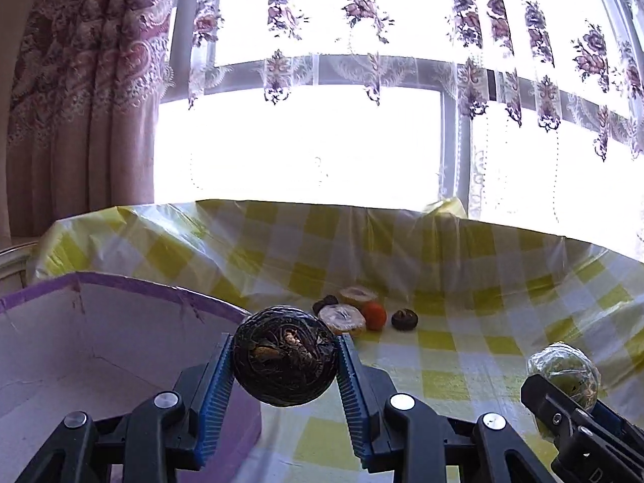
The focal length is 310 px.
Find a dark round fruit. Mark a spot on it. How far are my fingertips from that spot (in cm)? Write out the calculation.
Where the fingertips would meet: at (287, 347), depth ~ 13.1 cm
Dark round fruit: at (284, 351), depth ~ 10.5 cm
Forward = object depth - fingertip depth = 10.5 - 13.1 = -2.6 cm
Right of the fingertips ~ -0.1 cm
Down from the fingertips ~ -0.5 cm
Total distance = sqrt(forward**2 + right**2 + down**2) = sqrt((-2.6)**2 + (-0.1)**2 + (-0.5)**2) = 2.6 cm
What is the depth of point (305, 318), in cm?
11.7
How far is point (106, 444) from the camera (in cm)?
6.3
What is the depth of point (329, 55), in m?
0.535
